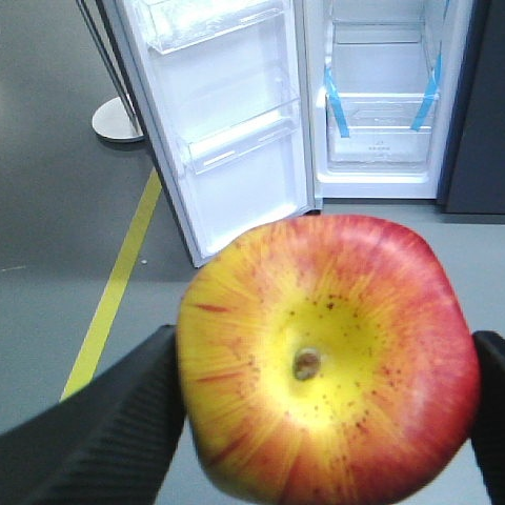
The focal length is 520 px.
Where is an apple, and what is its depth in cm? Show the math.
Pixel: (328, 358)
Edges: (179, 359), (477, 359)
Size in pixels = 477 - 179 = 298 px
Actual size ≈ 6.1 cm
Distance from the camera = focal length * actual size / size in pixels = 520 * 6.1 / 298 = 10.6 cm
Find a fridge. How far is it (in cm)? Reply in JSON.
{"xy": [277, 105], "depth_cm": 118.0}
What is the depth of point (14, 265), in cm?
147.3
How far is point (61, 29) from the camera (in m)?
2.397
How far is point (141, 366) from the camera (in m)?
0.099
